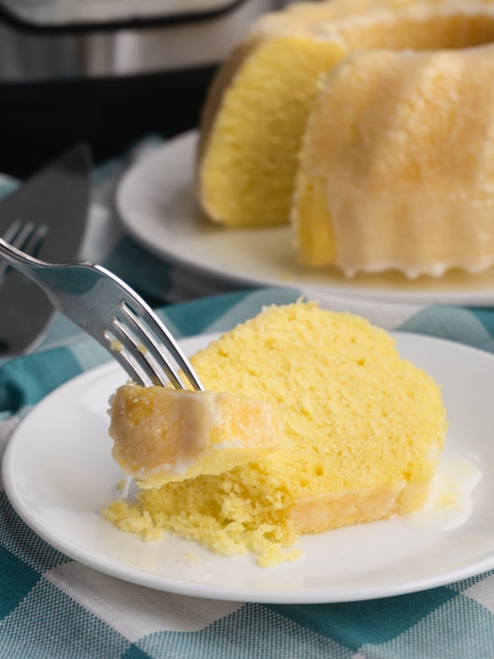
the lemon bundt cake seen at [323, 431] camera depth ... 432 millimetres
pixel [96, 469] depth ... 448 millimetres
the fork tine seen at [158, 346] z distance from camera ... 432 millimetres
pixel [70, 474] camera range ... 441 millimetres
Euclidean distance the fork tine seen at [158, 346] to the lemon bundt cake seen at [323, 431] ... 58 millimetres
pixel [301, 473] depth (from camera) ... 419 millimetres
